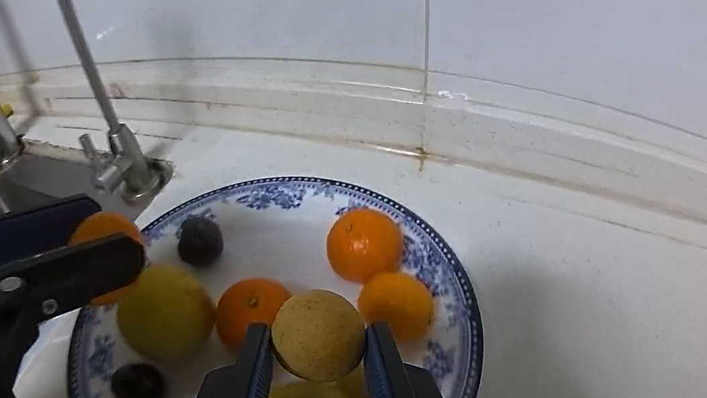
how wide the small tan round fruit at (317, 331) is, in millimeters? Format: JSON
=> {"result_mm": 26}
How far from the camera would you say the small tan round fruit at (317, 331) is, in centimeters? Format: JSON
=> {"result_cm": 11.0}
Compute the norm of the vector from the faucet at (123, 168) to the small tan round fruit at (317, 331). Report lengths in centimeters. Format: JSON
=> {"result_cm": 25.5}
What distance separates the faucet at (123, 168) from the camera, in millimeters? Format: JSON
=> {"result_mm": 300}
